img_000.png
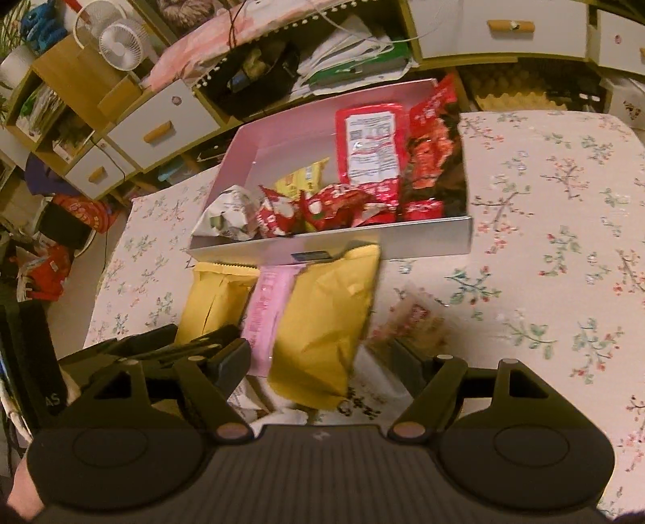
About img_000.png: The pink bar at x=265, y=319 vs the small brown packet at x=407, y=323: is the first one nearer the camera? No
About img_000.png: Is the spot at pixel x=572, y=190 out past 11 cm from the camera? Yes
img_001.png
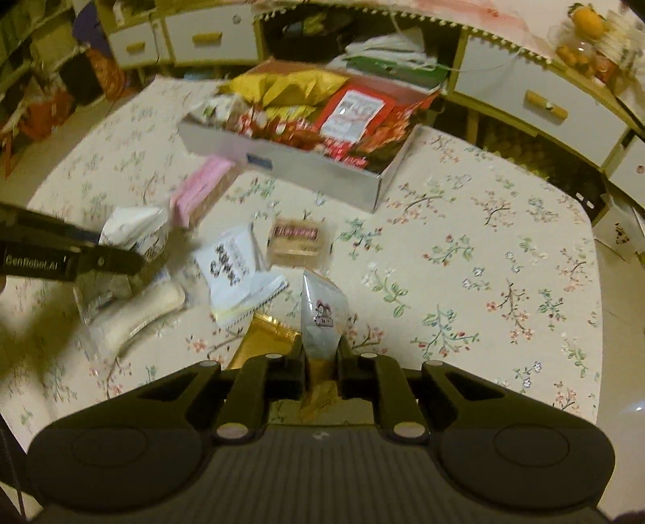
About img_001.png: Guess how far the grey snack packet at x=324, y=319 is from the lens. 13.0 cm
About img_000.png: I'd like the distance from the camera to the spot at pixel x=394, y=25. 53.8 cm
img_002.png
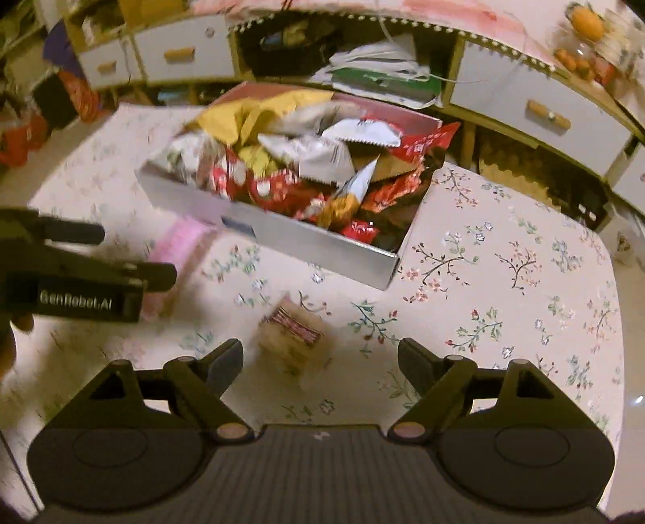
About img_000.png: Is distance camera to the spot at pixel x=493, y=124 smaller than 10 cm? No
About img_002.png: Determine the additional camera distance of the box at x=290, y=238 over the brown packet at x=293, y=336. 3.3 cm
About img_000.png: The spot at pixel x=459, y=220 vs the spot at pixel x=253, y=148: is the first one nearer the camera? Yes
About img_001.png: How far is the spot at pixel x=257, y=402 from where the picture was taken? 6.7 cm
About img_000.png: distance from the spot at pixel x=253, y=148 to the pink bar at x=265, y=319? 25.7 cm
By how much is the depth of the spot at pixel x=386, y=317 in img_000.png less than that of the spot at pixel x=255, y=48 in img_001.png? 46.3 cm
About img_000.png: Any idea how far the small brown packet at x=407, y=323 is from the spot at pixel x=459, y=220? 7.4 cm
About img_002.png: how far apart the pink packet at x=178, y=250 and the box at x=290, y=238 9.0 cm
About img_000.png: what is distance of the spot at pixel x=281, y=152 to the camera 36.0 cm
